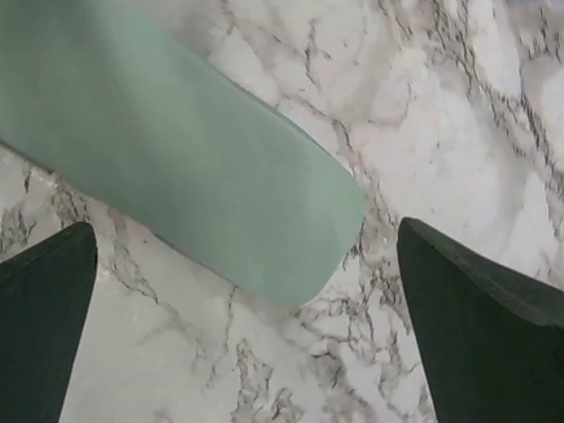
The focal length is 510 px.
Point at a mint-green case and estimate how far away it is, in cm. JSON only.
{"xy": [36, 51], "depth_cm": 16.7}
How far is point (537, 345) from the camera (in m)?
0.071
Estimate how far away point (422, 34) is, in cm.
25.5
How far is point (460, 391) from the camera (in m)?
0.100
